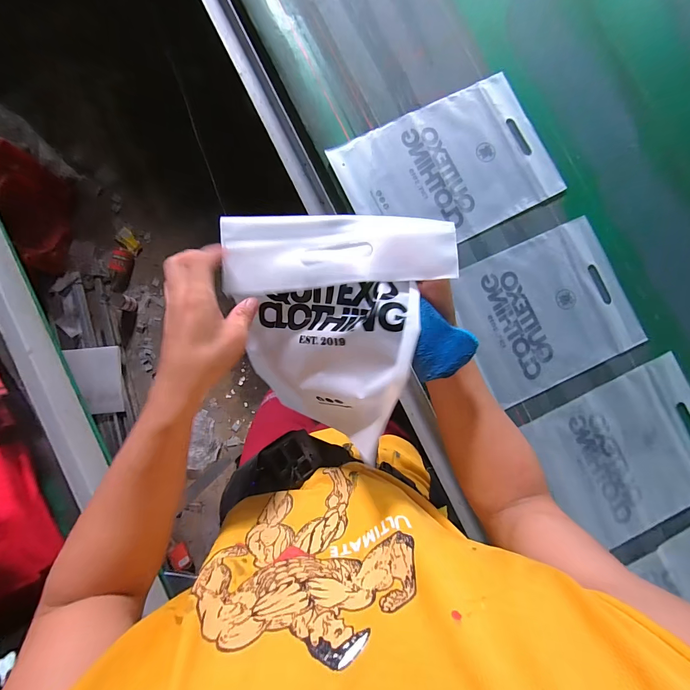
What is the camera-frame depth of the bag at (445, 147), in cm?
59.6
